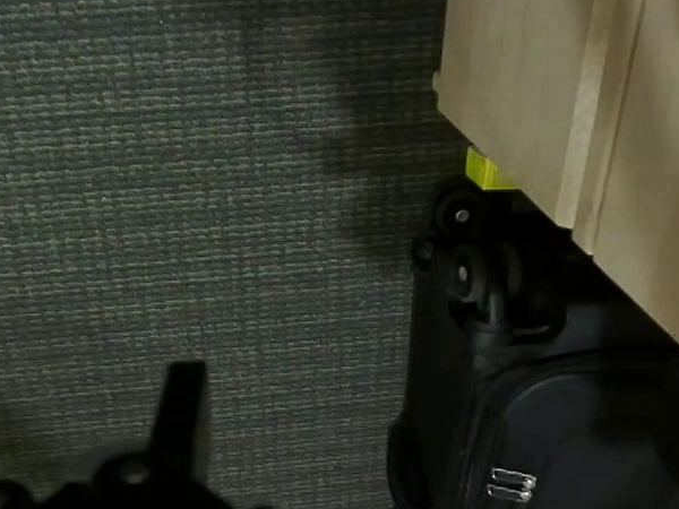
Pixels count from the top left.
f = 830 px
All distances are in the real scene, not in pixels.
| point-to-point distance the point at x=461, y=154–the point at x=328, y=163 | 13.4 centimeters |
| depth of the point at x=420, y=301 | 87.9 centimeters |
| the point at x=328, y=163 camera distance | 82.7 centimeters |
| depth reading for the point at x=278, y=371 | 91.7 centimeters |
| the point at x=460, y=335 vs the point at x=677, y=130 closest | the point at x=677, y=130 |
